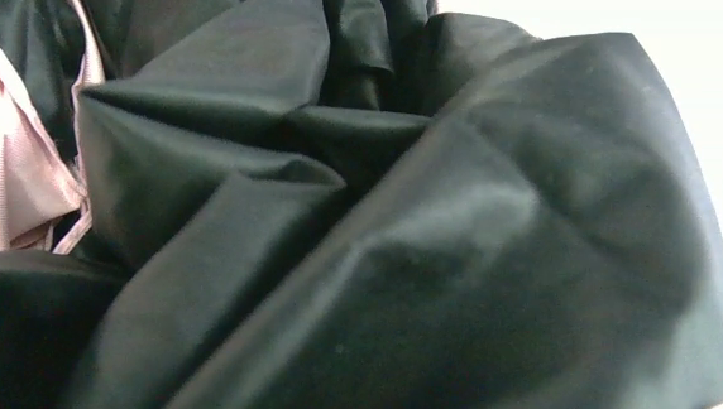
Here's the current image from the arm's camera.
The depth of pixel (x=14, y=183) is 112mm.
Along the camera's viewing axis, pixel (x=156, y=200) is 86mm out.
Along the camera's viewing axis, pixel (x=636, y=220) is 71mm out.
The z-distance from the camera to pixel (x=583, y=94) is 80mm.
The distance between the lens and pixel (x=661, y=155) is 74mm.
